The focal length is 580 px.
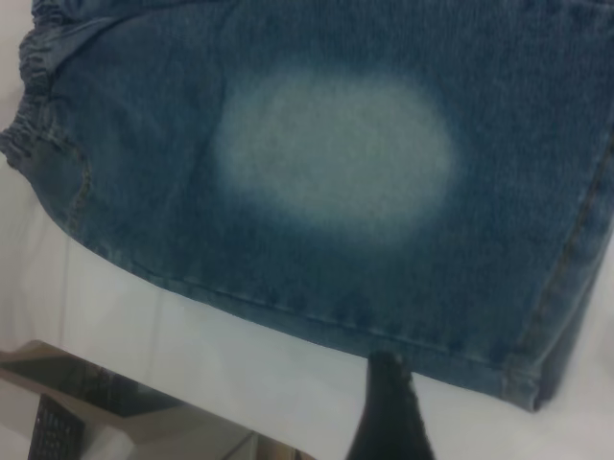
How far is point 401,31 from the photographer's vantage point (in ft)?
1.223

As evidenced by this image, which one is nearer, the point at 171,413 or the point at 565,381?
the point at 565,381

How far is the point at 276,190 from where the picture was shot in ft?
1.355

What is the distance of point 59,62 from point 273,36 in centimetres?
22.3

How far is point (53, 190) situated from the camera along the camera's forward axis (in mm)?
536

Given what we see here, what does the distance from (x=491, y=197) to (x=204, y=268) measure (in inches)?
8.33

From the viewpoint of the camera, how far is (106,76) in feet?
1.647

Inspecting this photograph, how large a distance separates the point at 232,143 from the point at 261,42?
7.5cm

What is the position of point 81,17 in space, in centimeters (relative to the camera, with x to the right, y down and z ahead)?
(-19.1, -18.9, 51.1)

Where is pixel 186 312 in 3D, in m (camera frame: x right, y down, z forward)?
(-0.088, 0.060, 0.447)

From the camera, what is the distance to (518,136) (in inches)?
12.86

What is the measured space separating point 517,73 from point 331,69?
0.126m

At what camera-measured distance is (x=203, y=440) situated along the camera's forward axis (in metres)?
0.414

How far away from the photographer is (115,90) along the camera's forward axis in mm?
498

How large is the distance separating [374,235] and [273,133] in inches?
4.29

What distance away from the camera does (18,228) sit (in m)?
0.572

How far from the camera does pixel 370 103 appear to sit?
1.257 ft

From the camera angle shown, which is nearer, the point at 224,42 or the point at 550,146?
the point at 550,146

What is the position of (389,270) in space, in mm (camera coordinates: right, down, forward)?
(55, 22, 364)

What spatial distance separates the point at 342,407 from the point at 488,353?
102mm
